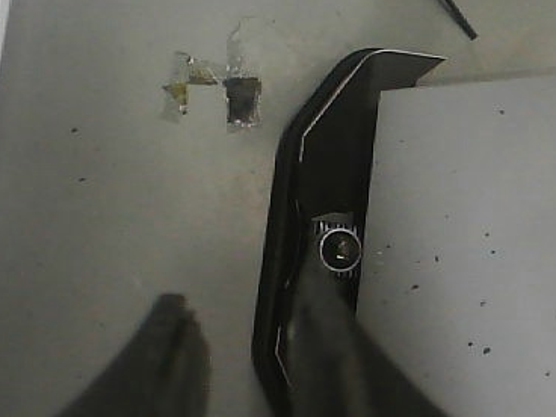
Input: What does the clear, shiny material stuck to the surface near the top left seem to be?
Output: Clear adhesive tape
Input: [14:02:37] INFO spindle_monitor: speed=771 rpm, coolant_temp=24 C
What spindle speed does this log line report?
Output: 771 rpm
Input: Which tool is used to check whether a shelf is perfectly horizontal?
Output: A spirit level
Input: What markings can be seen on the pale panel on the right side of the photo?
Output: It has small dark specks scattered across it.
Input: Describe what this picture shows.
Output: A close view of a pale surface with scraps of tape on it, a long black angled piece with a round detail beside a speckled pale panel, and blurry dark gripper fingers at the bottom.
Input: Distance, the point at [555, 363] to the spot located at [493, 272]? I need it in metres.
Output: approximately 0.098 meters
